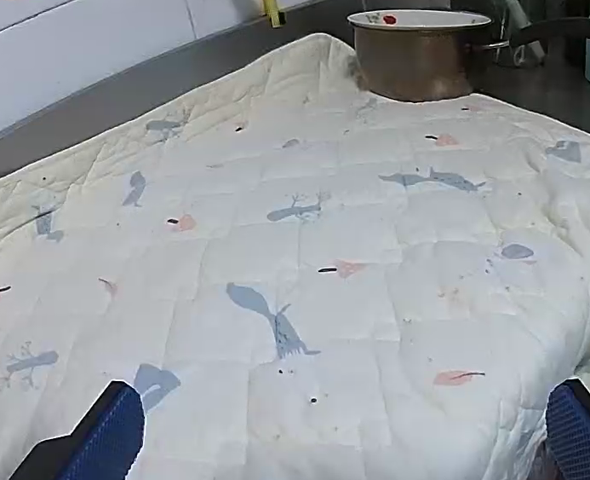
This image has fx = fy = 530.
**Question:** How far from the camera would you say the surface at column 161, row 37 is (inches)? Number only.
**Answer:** 24.4

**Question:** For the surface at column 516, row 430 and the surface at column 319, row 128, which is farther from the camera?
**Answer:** surface at column 319, row 128

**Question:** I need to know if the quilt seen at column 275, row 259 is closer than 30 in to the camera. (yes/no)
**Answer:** yes

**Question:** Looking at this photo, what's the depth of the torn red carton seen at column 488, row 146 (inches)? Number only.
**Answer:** torn red carton not visible

